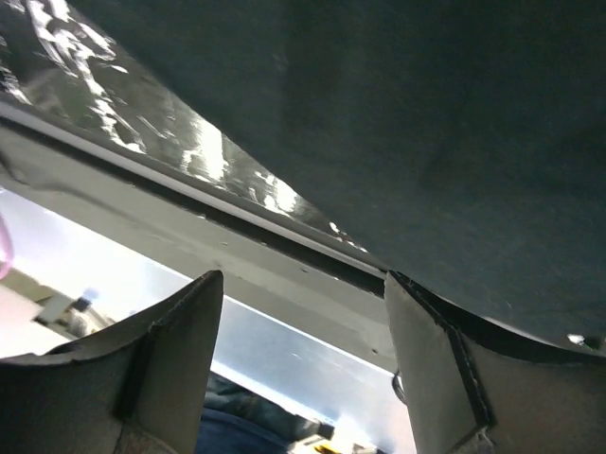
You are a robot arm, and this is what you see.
lens-to-point (567, 179) distance ... 136 mm
point (444, 69) depth ... 125 mm
straight-line distance point (517, 231) to point (444, 69) ... 83 mm
